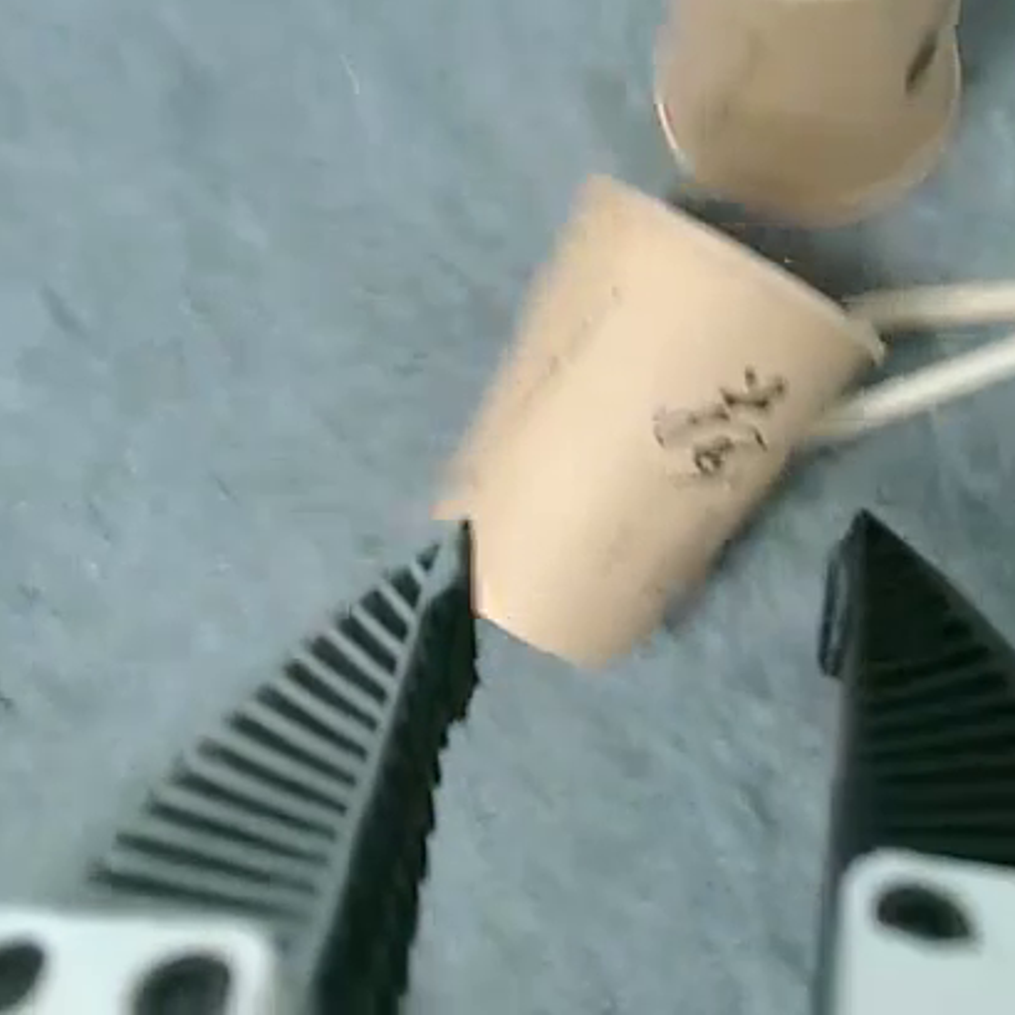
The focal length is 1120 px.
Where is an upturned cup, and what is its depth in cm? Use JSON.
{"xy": [815, 13], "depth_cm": 19.5}
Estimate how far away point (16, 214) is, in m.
0.296
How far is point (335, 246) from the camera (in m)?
0.278
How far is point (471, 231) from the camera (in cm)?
27.2
